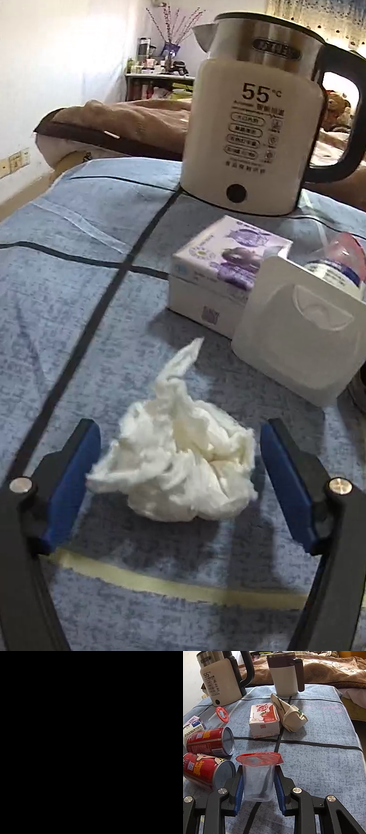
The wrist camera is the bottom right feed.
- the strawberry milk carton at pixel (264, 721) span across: 2.0 inches
